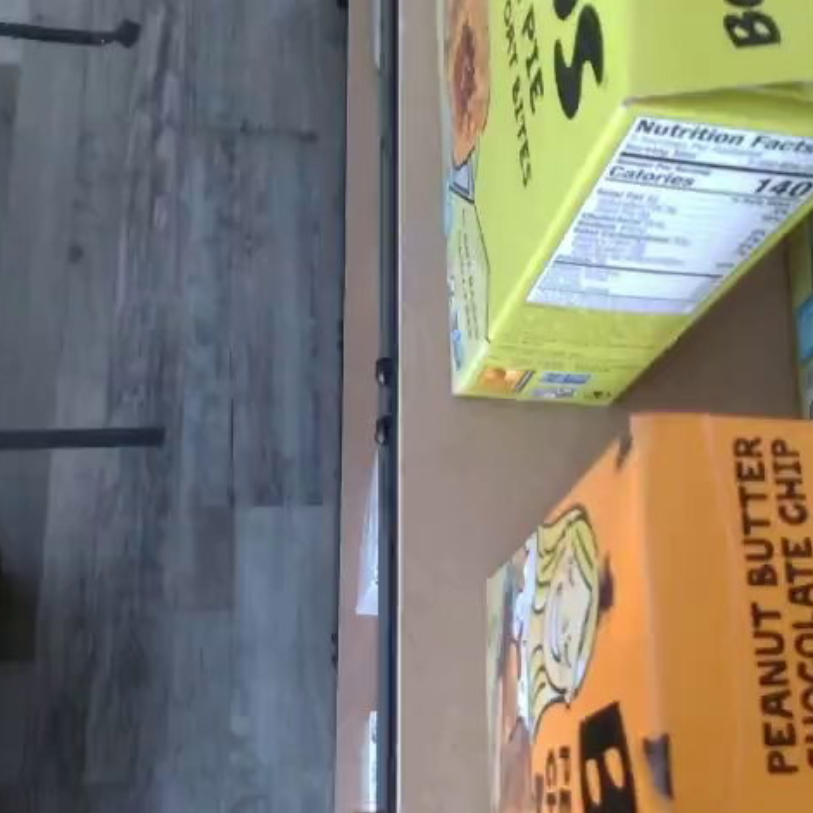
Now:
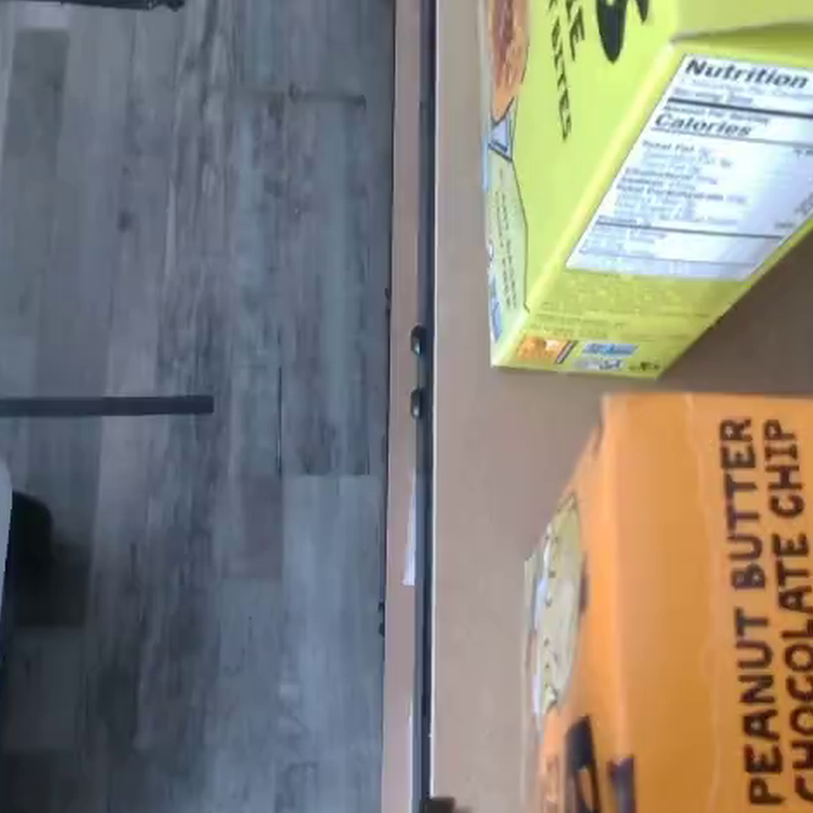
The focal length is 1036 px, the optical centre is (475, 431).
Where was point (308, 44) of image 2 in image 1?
[260, 81]
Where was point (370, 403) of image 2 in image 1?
[322, 434]
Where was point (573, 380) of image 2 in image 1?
[531, 408]
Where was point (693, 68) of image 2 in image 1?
[643, 127]
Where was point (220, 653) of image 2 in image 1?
[170, 686]
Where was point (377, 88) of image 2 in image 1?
[328, 125]
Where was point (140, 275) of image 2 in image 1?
[91, 307]
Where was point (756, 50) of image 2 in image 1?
[699, 112]
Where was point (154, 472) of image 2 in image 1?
[104, 504]
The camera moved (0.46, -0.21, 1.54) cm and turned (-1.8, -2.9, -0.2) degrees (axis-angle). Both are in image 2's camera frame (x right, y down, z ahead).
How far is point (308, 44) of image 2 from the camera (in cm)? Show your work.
Same point in image 1: (260, 81)
Lens distortion: small
With the camera's turn undone = (260, 81) rotated by (1.8, 2.9, 0.2) degrees = (313, 47)
Shift in x = 313 − 308 = 5 px, too small to triangulate
Depth ≈ 114.4 cm
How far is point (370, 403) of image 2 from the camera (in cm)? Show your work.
Same point in image 1: (322, 434)
Lens distortion: small
With the camera's turn undone = (322, 434) rotated by (1.8, 2.9, 0.2) degrees = (375, 401)
Shift in x = 375 − 370 = 5 px, too small to triangulate
Depth ≈ 103.5 cm
